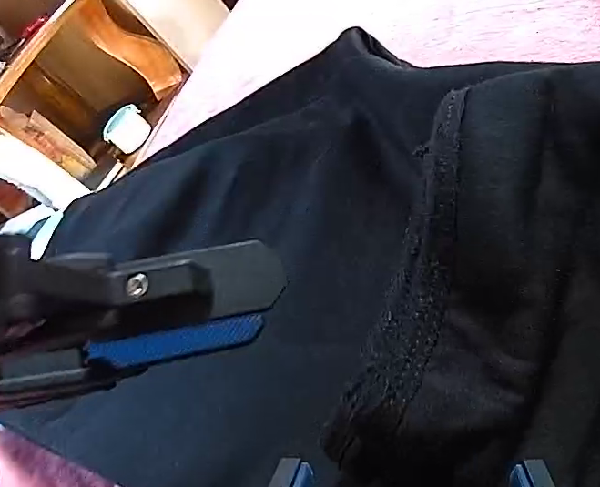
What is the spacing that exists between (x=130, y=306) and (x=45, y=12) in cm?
165.8

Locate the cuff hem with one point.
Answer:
(411, 309)

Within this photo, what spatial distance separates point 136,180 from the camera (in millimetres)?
377

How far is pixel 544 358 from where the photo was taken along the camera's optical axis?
0.133 meters

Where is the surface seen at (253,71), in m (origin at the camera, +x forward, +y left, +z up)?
(0.422, 0.039, 0.134)

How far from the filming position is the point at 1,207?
1.284m

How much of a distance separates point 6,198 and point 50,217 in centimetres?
49.0

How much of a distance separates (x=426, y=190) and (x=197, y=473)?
139 millimetres

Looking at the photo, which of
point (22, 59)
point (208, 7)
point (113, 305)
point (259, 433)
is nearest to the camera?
point (113, 305)

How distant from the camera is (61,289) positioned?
0.113 meters

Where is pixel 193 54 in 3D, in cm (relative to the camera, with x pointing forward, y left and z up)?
(155.3, 32.4, 55.2)

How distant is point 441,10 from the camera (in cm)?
30.9

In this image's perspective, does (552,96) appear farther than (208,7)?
No

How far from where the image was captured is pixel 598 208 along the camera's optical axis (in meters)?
0.142

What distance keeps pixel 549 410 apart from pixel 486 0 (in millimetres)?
249

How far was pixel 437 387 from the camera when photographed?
0.447ft

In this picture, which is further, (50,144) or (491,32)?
(50,144)

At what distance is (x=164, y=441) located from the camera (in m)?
0.226
